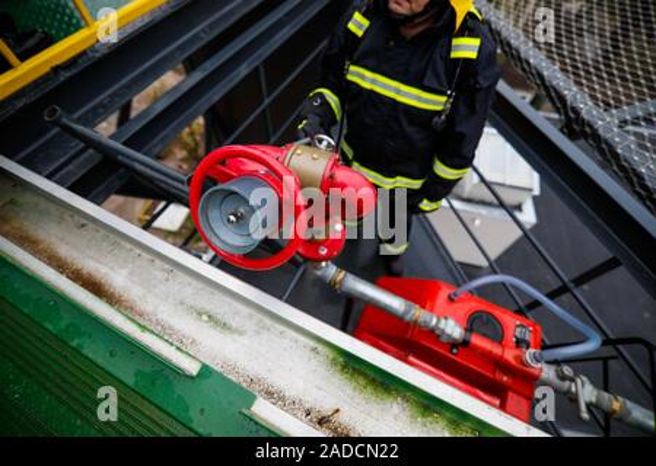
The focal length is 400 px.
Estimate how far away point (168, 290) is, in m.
1.096
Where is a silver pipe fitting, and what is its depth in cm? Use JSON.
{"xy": [388, 302], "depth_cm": 137.4}
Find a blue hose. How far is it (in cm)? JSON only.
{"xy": [551, 306], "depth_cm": 152.7}
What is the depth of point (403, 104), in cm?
155.4
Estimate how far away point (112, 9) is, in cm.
146.5
